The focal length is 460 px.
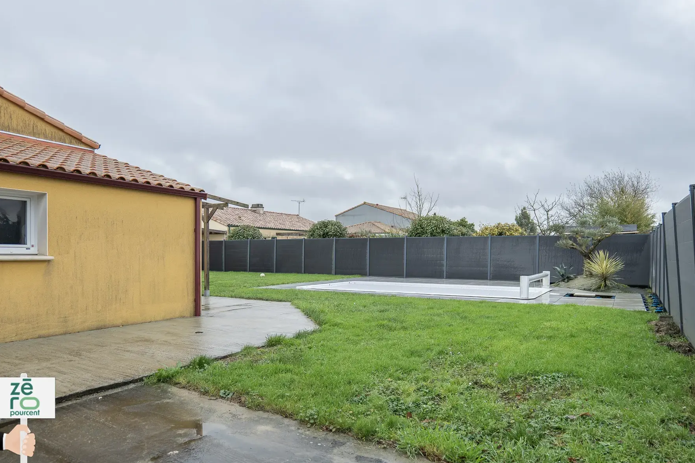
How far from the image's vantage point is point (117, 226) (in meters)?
7.57

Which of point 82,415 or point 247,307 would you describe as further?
point 247,307

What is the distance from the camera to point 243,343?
21.0 ft

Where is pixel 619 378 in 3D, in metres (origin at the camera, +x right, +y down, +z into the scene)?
(2.64, 1.43, 4.42)

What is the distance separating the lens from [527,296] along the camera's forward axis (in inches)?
453

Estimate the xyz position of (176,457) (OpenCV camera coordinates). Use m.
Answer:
(-1.12, 1.48, 3.04)

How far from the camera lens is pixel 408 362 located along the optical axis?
5174 mm

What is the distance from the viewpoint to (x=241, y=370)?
4921mm

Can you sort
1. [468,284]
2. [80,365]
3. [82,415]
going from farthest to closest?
[468,284] → [80,365] → [82,415]

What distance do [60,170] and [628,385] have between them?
24.8ft

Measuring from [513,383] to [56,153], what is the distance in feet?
26.3

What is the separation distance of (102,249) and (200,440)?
16.7ft

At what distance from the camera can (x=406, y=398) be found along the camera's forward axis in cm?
406

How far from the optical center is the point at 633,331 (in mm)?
6910

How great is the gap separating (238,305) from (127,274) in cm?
307

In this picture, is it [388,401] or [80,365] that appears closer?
[388,401]

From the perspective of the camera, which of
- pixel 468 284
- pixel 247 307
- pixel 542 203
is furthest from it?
pixel 542 203

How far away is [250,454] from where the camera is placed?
309cm

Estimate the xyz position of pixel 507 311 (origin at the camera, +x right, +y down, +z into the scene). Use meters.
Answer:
(3.14, 1.57, 9.00)

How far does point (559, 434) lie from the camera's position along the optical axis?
329 cm

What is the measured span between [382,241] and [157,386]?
18.3m

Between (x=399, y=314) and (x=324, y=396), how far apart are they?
4.68 m

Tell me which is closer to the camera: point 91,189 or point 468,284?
point 91,189
